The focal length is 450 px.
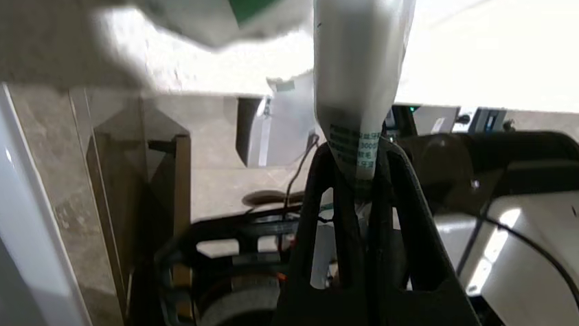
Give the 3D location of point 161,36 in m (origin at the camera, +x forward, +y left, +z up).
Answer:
(0.215, 0.059, 0.059)

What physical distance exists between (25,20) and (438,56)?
7.86 inches

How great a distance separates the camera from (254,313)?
1.142 feet

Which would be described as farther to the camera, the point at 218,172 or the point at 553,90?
the point at 218,172

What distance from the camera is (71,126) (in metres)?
0.58

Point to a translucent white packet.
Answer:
[362,23]

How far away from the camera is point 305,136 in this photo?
1.15 metres

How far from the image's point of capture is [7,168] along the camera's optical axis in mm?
578

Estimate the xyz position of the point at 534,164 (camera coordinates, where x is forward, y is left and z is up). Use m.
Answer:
(0.488, -0.279, -0.002)

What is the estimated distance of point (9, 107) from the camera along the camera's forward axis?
1.757 feet

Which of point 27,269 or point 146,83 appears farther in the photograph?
point 27,269

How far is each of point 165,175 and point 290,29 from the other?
4.247 feet

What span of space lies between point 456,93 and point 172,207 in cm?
122.0

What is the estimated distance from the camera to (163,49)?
220 mm

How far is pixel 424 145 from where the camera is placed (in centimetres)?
56.4

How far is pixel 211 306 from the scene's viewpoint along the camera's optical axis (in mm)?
363

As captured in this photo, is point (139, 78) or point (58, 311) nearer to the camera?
point (139, 78)

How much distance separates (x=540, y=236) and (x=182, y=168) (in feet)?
3.64
